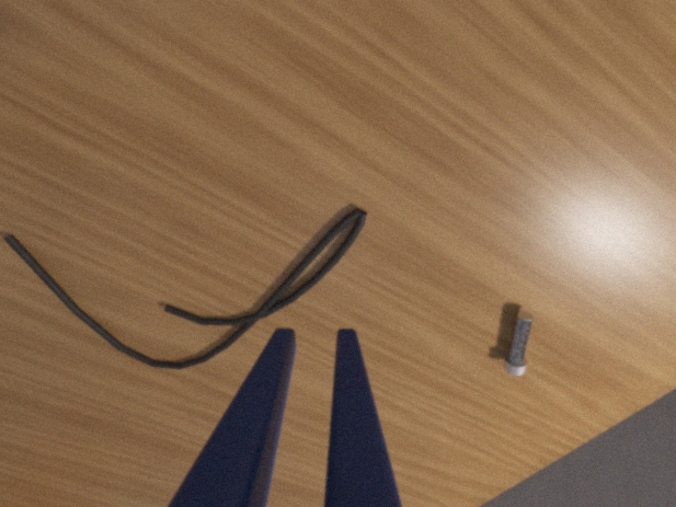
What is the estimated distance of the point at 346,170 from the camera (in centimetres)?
19.2

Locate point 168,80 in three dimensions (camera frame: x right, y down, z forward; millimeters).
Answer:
(-84, -85, 177)

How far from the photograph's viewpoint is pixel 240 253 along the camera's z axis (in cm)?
22.3

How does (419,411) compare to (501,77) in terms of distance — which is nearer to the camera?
(501,77)

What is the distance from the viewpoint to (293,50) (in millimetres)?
166

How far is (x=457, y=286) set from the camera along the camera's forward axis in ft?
0.74

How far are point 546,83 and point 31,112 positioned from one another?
26.2 centimetres

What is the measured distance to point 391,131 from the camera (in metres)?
0.18

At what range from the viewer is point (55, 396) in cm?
30.6

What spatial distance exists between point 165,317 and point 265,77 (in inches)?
7.02

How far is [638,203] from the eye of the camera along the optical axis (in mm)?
189

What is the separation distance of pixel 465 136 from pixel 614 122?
0.244ft

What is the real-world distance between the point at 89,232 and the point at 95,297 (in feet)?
0.17

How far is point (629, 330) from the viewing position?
0.764 feet

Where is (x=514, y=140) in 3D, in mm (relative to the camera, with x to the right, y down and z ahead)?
(93, -59, 178)

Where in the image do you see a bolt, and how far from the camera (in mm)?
[518,345], 230 mm
